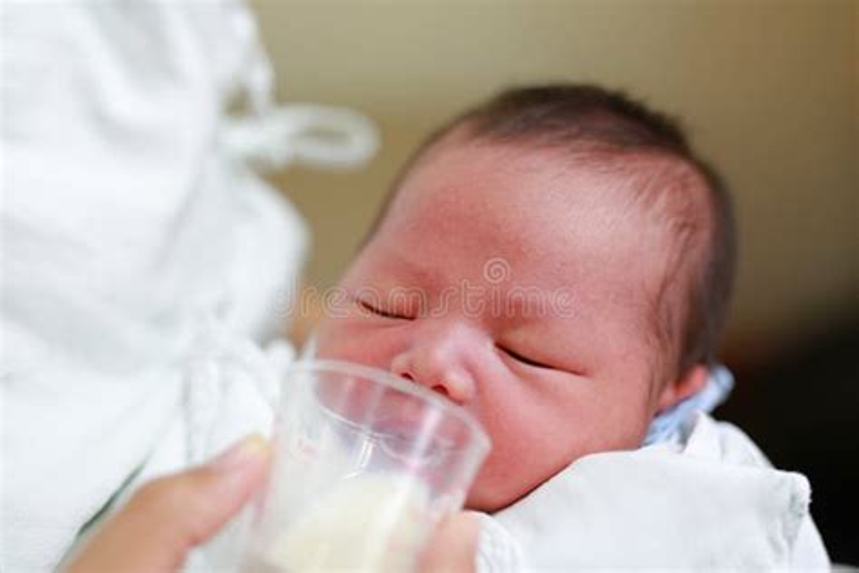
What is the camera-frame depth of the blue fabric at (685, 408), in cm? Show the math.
Opposite edges: (645, 445), (730, 371)
Physical span across the view ≈ 3.7 cm
Span in the image = √((730 − 645)² + (445 − 371)²) = 113 px
Focal length ≈ 1050 px
Depth = focal length × physical span / span in the image = 1050 × 3.7 / 113 = 34.4 cm
